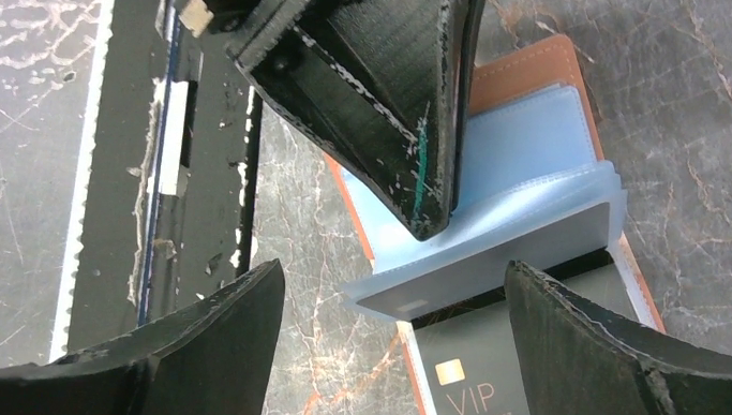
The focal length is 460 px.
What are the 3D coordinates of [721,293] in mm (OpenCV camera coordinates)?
(136, 33, 165)

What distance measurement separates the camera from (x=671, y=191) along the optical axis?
17.8cm

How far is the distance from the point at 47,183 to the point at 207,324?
28.1 cm

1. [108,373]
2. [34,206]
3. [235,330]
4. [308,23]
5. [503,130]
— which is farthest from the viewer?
[34,206]

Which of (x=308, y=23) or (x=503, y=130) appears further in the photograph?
(x=503, y=130)

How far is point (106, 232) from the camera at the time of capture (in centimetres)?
28.5

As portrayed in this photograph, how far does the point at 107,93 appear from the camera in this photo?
30.6 cm

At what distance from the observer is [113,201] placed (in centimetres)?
28.8

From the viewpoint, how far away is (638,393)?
0.210ft

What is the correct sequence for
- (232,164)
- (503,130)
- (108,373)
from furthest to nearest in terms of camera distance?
(232,164) → (503,130) → (108,373)

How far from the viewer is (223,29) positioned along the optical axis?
0.13 m

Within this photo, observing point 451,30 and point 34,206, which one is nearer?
point 451,30

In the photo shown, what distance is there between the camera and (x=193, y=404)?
0.09 m

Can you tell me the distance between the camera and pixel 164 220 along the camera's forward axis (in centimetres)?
27.3

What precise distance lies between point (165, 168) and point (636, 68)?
25.2 cm

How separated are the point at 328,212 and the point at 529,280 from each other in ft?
0.43

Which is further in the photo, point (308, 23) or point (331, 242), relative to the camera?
point (331, 242)

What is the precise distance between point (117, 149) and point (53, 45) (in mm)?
108

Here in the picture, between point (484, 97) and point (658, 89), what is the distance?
0.270ft

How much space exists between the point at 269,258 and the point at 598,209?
16.3cm

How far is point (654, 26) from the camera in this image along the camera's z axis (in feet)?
0.63

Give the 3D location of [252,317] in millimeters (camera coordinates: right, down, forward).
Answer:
(-28, 28, 117)

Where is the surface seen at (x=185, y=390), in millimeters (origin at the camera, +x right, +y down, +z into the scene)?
(-31, 32, 83)
